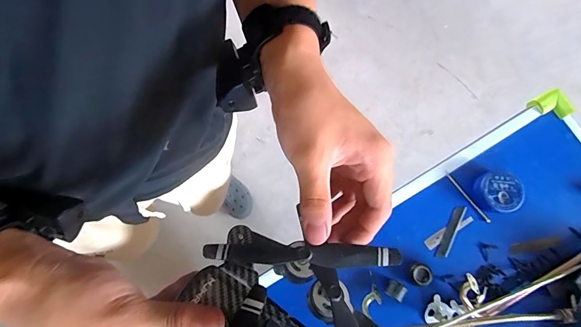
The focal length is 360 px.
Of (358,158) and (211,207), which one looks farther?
(211,207)

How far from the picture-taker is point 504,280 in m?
0.63

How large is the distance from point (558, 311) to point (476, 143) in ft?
1.00

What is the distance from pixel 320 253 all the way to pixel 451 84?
57.01 inches

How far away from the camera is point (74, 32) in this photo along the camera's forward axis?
0.21 m

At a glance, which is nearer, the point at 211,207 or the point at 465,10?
the point at 211,207

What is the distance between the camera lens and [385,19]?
4.948 feet

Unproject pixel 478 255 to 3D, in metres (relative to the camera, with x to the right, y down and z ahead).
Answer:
(0.327, 0.159, 0.639)

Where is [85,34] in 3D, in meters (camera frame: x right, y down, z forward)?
(-0.127, -0.080, 0.217)

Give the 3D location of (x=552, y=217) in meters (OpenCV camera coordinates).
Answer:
(0.470, 0.096, 0.661)

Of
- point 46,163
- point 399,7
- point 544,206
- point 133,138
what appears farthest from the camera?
point 399,7

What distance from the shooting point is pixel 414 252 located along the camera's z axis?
639mm

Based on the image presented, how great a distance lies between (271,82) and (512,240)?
58.3 centimetres

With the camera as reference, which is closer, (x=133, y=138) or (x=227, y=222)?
(x=133, y=138)

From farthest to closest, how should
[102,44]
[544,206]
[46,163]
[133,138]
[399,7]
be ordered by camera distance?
[399,7] → [544,206] → [133,138] → [46,163] → [102,44]

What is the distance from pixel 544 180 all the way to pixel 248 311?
25.86 inches

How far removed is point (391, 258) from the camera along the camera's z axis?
0.867 ft

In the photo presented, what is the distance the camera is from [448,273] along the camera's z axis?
62.3 cm

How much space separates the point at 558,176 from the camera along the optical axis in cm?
67.2

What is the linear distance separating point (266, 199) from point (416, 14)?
105.1 centimetres

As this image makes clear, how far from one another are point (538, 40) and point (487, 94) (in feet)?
1.40

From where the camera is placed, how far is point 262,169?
1415mm

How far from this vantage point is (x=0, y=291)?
0.21 meters
